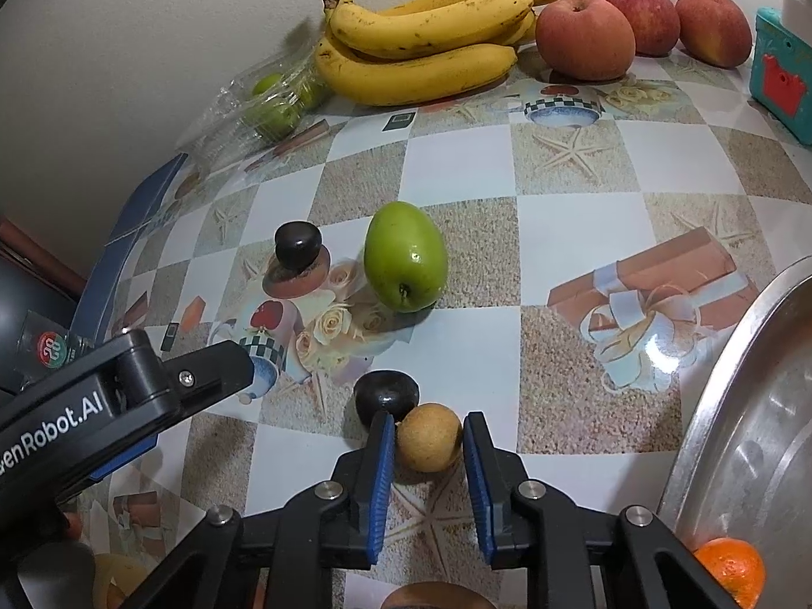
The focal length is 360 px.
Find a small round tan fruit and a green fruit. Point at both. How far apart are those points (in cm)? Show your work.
Small round tan fruit: at (431, 429), depth ≈ 12.1 cm
Green fruit: at (405, 257), depth ≈ 13.9 cm
Gap in the image plane ≈ 6.4 cm
Depth gap = 13.9 − 12.1 = 1.8 cm
Total distance = √(gap in the image plane² + depth gap²) = √(6.4² + 1.8²) = 6.6 cm
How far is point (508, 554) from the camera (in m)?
0.064
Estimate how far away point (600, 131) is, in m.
0.167
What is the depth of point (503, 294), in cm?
15.4
